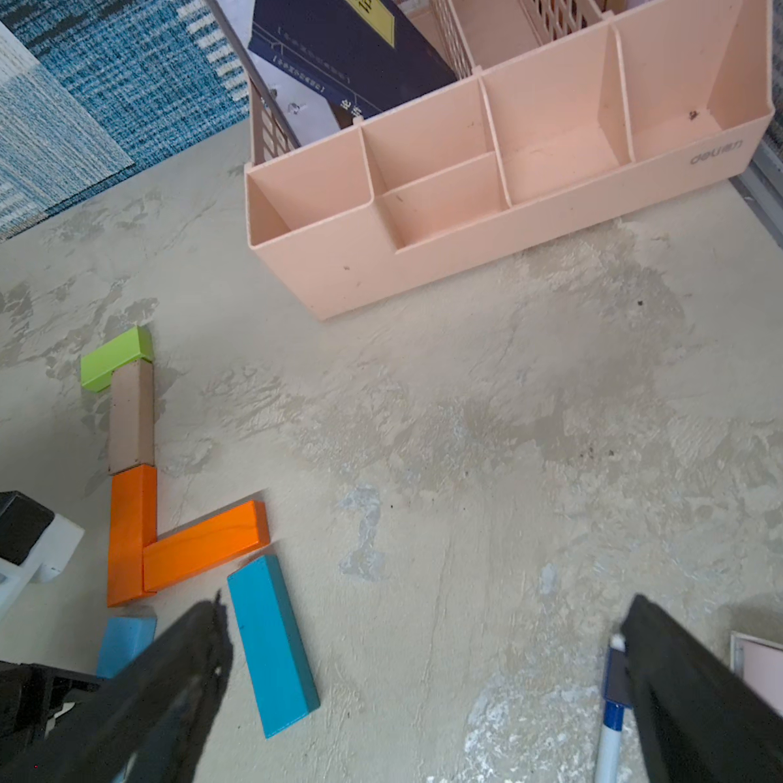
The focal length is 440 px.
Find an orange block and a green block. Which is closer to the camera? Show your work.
Orange block: at (232, 534), depth ≈ 29.9 cm
Green block: at (128, 346), depth ≈ 38.6 cm
Depths: 29.9 < 38.6
Closer to the camera: orange block
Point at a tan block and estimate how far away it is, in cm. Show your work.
Location: (132, 389)
Endpoints: (130, 363), (131, 466)
Span in pixels = √((131 - 130)² + (466 - 363)²) = 103 px
Real span ≈ 8.8 cm
Depth = focal length × real span / span in pixels = 440 × 8.8 / 103 = 37.6 cm
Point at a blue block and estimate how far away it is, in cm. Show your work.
Location: (284, 689)
Endpoints: (244, 653), (300, 637)
Span in pixels = √((300 - 244)² + (653 - 637)²) = 58 px
Real span ≈ 3.4 cm
Depth = focal length × real span / span in pixels = 440 × 3.4 / 58 = 25.8 cm
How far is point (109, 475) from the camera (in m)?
0.361
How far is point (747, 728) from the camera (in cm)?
6.3
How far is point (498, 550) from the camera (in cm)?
26.5
